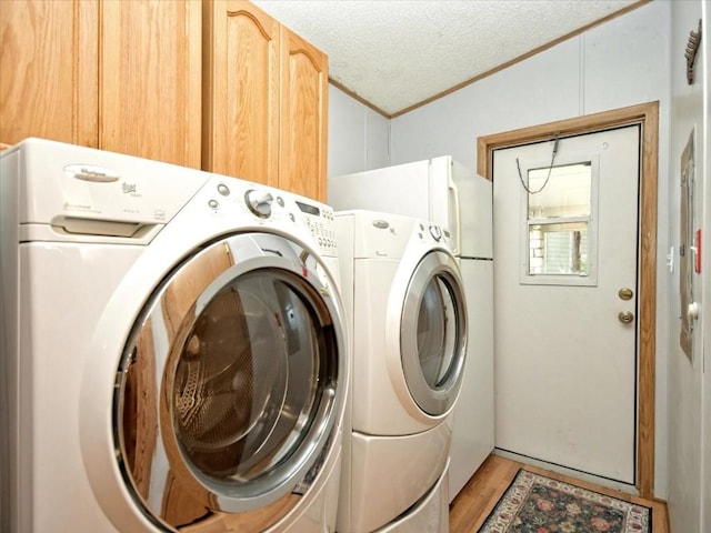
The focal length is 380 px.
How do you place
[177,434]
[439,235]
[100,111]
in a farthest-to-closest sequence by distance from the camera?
[439,235]
[100,111]
[177,434]

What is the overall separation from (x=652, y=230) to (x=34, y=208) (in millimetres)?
2395

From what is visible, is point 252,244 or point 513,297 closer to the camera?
point 252,244

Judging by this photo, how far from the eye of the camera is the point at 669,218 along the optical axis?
186 cm

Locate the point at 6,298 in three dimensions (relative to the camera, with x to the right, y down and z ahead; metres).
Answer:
(-0.51, 0.05, 0.56)

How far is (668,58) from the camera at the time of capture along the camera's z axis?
1.90 m

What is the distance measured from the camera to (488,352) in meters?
2.21

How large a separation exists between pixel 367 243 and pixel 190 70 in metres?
0.68

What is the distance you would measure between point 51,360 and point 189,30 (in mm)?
924

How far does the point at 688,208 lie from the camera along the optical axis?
1210 mm

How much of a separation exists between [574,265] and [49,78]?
2374 millimetres

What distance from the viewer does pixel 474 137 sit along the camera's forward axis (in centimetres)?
246

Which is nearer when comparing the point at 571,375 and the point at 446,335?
the point at 446,335

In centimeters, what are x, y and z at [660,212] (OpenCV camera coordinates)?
(153, -27, 193)

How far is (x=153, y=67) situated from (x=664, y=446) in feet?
8.68

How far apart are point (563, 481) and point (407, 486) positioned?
1.38 meters

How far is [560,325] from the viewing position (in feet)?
7.27

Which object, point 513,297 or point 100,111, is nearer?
point 100,111

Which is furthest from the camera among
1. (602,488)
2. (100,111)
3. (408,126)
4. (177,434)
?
(408,126)

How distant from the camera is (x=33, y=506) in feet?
1.69

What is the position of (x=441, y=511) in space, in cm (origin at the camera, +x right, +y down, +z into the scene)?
(32, 92, 144)

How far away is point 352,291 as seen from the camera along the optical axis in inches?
46.2

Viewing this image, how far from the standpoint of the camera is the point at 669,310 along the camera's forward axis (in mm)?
1819
